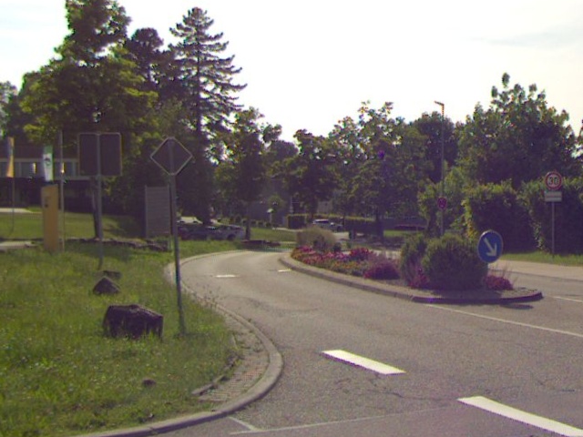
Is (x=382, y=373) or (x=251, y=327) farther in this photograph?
(x=251, y=327)

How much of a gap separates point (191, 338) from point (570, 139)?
39.7 m

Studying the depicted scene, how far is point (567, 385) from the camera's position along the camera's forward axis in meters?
7.86

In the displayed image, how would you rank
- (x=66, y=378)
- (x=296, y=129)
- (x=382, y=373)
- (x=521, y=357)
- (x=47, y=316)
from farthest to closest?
(x=296, y=129) → (x=47, y=316) → (x=521, y=357) → (x=382, y=373) → (x=66, y=378)

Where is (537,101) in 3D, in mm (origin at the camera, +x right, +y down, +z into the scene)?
(12580, -5724, 44505)

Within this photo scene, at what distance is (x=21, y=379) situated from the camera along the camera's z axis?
7.38m

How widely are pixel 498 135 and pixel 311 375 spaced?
3646cm

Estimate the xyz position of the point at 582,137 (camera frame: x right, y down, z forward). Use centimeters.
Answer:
(1494, -402, 4459)

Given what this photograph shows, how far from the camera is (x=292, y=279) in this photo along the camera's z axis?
2093 cm

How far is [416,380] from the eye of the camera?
327 inches

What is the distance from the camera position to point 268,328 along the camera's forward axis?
39.8 feet

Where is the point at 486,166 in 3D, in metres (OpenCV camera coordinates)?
(9.94, -2.54, 44.54)

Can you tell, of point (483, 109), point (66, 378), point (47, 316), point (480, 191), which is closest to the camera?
point (66, 378)

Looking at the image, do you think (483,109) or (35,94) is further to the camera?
(483,109)

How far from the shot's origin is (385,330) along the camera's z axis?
38.7 feet

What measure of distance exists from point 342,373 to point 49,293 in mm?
6445

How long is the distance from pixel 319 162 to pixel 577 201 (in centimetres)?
4300

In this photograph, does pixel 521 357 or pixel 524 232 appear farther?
pixel 524 232

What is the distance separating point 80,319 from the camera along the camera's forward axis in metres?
10.7

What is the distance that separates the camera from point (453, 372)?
8.56 m

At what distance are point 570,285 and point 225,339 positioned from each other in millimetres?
10764

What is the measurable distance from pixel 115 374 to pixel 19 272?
9982 mm

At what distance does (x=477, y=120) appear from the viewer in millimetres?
46000
